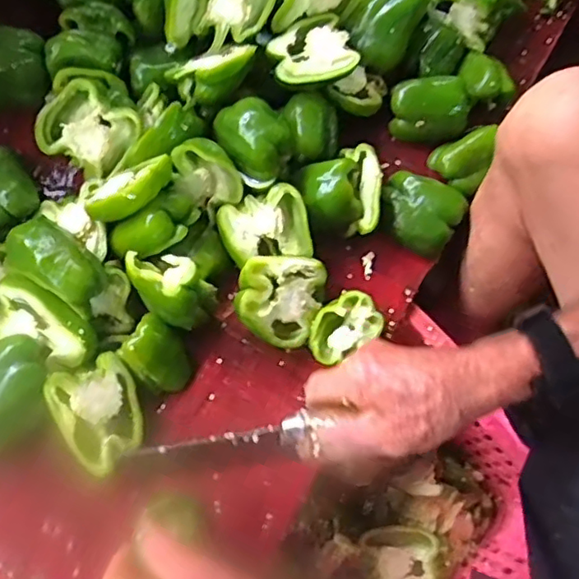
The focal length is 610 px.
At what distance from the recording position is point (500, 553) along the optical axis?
0.637m

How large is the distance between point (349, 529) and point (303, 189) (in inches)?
14.73

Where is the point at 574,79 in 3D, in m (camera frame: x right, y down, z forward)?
(0.201, -0.148, 0.428)

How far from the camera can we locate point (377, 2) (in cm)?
61.2

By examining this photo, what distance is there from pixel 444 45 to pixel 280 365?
370mm

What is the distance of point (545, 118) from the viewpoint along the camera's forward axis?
42.4 centimetres

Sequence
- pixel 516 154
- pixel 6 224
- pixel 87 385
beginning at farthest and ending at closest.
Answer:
pixel 6 224, pixel 87 385, pixel 516 154

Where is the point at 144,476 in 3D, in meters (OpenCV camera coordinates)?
(-0.125, 0.162, 0.525)

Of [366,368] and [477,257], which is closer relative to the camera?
[366,368]

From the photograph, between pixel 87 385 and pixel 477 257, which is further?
pixel 477 257

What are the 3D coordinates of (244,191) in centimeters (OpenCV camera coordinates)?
(-4.2, -9.2, 57.2)

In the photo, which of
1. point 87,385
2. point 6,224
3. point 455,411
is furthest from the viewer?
point 6,224

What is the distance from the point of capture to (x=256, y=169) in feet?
1.830

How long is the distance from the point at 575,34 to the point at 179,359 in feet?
1.909

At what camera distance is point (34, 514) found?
1.736 ft

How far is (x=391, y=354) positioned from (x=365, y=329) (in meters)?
0.141

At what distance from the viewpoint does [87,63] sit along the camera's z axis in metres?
0.594

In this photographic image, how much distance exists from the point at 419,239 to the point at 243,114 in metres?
0.202

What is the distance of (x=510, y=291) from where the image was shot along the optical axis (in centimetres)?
57.1

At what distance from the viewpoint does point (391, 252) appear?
0.591 meters

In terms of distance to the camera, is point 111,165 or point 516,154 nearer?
point 516,154

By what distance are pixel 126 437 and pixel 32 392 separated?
86 mm

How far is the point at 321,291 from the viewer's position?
554 millimetres
